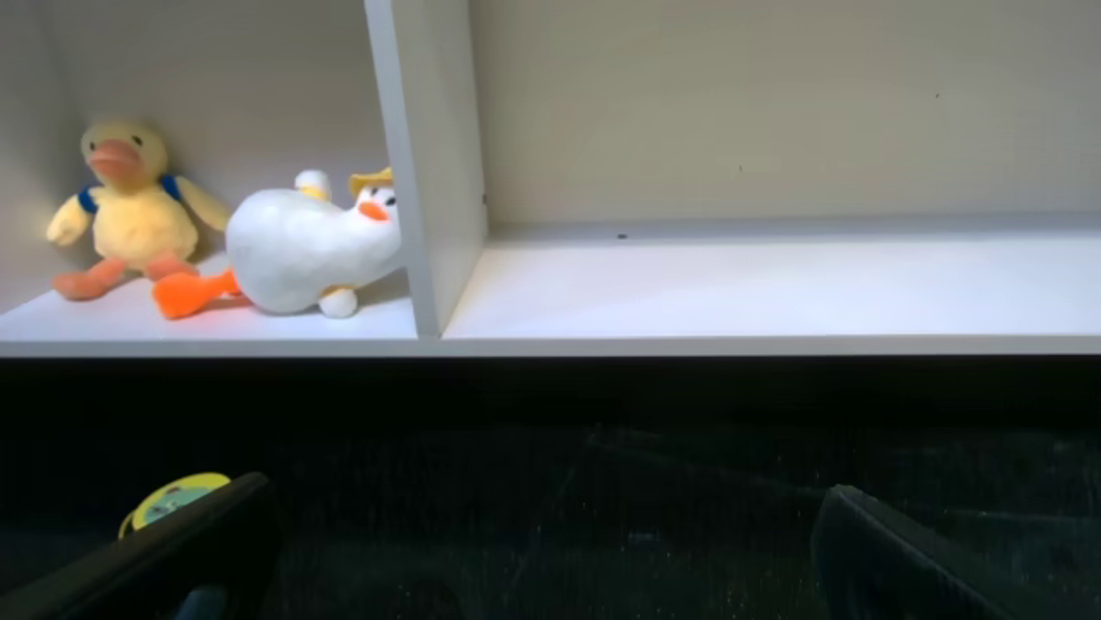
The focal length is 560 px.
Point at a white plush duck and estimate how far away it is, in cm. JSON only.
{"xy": [312, 250], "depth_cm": 35.1}
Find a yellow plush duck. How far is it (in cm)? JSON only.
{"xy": [143, 229], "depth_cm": 42.5}
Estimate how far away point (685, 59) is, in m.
0.437
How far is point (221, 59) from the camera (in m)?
0.441
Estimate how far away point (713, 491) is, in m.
0.308
